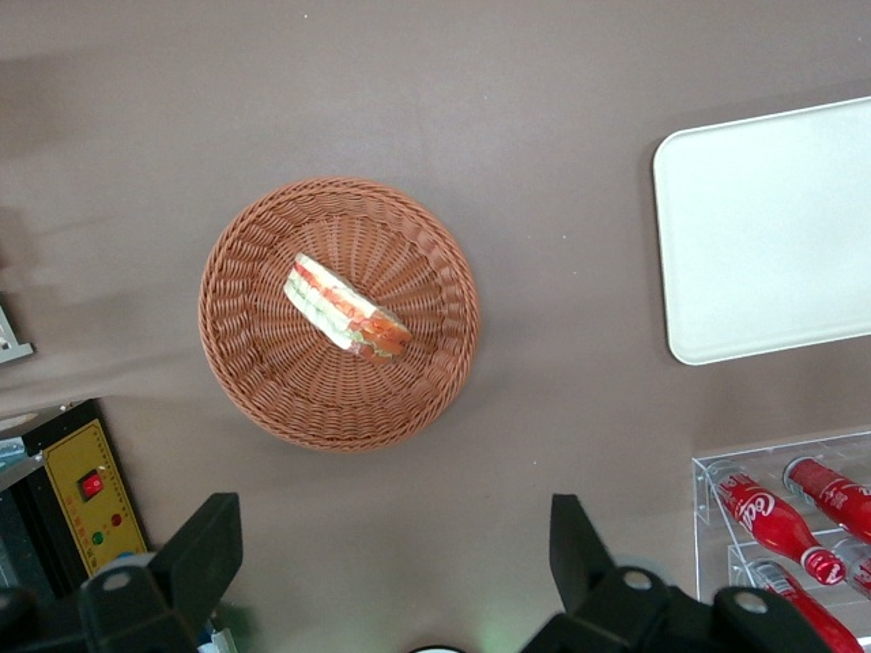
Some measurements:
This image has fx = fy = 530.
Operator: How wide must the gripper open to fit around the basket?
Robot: Roughly 290 mm
